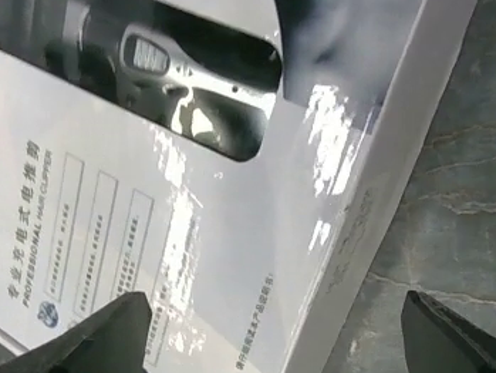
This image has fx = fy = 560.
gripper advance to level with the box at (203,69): 3.8 in.
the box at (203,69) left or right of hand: Left.
